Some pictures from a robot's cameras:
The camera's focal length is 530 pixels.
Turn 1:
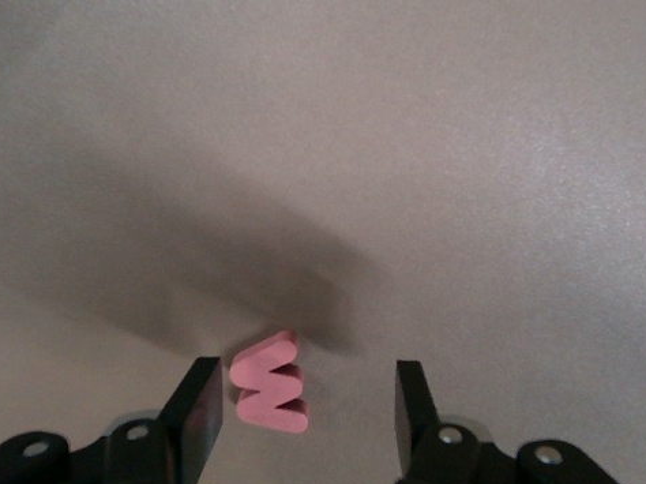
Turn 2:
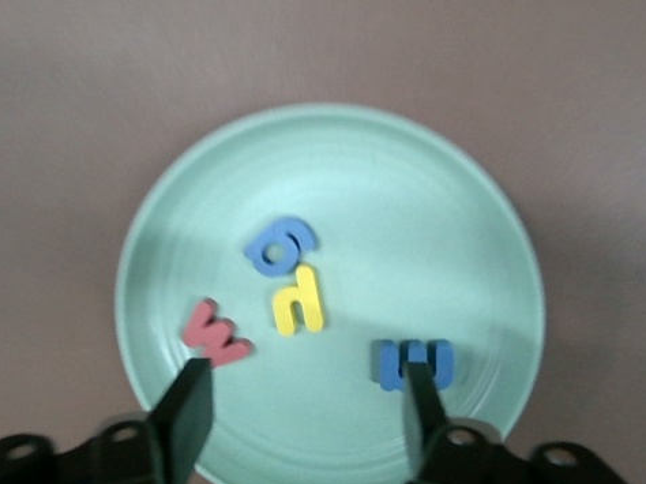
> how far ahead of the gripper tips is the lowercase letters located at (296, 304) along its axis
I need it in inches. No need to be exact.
4
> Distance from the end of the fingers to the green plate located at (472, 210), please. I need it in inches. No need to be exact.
5
